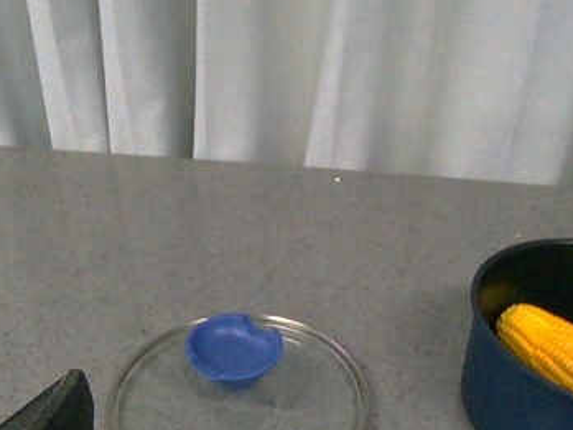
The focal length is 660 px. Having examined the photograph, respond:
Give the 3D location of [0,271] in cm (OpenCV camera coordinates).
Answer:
(-24.7, 4.9, 56.6)

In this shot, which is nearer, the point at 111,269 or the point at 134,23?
the point at 111,269

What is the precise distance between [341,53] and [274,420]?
401 mm

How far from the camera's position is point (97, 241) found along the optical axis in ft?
2.01

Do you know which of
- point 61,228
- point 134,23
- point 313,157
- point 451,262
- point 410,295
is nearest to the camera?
point 410,295

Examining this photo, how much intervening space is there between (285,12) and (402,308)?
0.35m

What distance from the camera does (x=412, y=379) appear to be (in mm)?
450

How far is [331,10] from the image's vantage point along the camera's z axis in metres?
0.67

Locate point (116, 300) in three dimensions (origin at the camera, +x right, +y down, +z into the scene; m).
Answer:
(-0.138, 0.070, 0.529)

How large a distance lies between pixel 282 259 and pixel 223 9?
0.27 meters

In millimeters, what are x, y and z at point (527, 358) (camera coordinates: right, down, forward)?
(149, 89, 399)

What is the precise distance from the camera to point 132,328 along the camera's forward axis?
1.628 ft

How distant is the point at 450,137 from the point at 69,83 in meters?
0.42

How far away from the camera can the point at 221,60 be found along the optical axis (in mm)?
703

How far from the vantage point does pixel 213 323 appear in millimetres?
416

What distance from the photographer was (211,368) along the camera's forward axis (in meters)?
0.39

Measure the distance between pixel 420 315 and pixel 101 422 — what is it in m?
0.25

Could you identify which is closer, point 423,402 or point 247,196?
point 423,402

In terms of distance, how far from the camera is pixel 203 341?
0.41 metres

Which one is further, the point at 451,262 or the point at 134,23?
the point at 134,23

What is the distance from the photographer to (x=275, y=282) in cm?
55.3

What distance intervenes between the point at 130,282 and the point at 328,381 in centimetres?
20.1

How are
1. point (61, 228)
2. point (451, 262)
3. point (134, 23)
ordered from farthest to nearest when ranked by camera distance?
point (134, 23), point (61, 228), point (451, 262)
